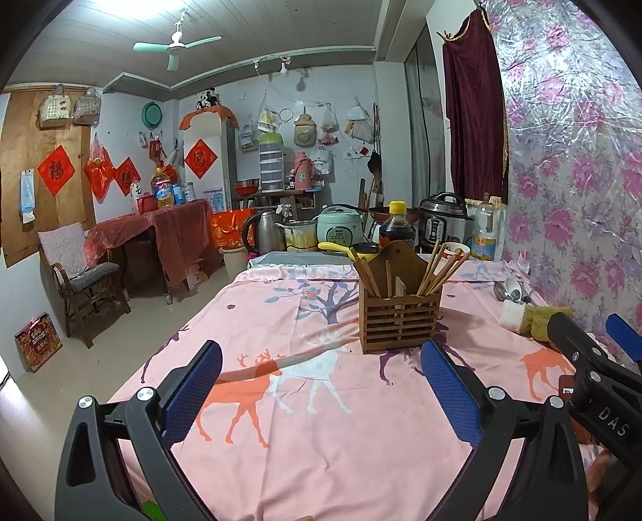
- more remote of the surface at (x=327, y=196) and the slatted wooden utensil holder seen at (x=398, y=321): the surface at (x=327, y=196)
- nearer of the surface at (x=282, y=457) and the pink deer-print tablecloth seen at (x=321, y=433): the surface at (x=282, y=457)
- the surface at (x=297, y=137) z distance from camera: 2327mm
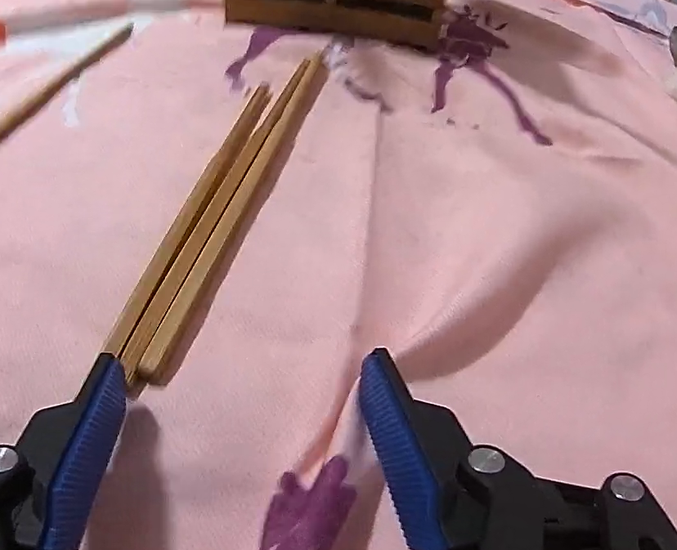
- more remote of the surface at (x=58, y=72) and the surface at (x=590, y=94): the surface at (x=590, y=94)
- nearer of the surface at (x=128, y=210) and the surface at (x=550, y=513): the surface at (x=550, y=513)
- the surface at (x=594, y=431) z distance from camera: 133mm
